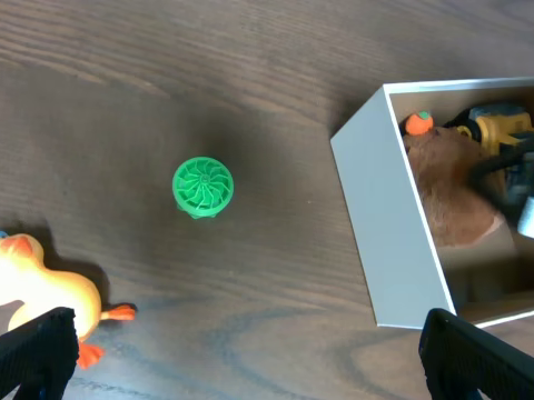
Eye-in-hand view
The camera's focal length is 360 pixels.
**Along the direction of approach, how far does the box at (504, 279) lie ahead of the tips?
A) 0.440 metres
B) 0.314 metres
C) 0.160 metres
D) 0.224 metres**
D)

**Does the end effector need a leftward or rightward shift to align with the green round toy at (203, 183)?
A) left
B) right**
A)

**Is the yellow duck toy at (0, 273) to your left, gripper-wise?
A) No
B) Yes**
B)

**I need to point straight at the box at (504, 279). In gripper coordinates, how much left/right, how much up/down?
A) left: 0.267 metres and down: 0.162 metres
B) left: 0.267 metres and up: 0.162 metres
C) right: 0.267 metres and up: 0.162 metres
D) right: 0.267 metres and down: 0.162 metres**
D)

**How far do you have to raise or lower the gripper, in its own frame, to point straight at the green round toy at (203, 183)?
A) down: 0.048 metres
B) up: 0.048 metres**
A)

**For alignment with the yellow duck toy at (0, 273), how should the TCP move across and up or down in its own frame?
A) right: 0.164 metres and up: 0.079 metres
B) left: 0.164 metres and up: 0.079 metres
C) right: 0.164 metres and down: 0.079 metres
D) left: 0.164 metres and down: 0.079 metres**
D)

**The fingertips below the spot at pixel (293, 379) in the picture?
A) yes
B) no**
B)

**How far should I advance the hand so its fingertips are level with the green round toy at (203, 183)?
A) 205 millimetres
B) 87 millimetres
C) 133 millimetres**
A)

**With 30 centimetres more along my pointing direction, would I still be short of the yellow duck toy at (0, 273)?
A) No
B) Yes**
A)

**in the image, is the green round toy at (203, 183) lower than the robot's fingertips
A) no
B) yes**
A)

